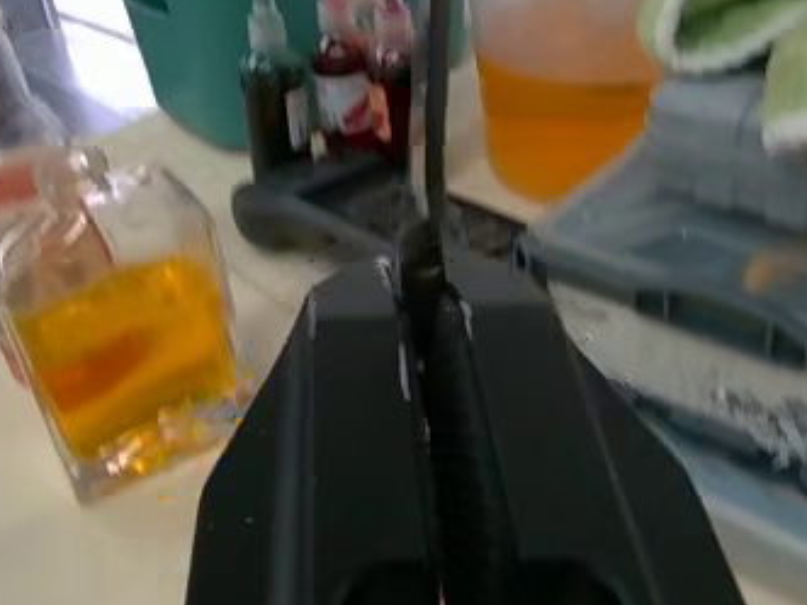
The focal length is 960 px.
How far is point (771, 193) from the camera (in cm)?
32.8
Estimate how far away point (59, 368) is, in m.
0.379
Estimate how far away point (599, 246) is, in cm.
35.3
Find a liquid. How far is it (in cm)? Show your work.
Pixel: (132, 355)
Opposite edges: (47, 404), (230, 331)
Apparent size = √((230 − 47)² + (404 − 331)²) = 197 px
True size ≈ 8.0 cm
Depth = focal length × true size / apparent size = 960 × 8.0 / 197 = 39.0 cm
